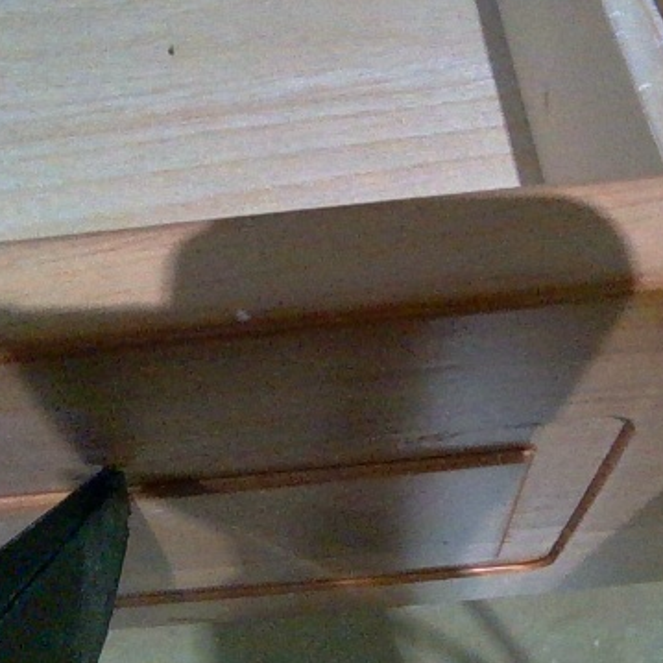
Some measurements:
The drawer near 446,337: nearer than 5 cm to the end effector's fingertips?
Yes
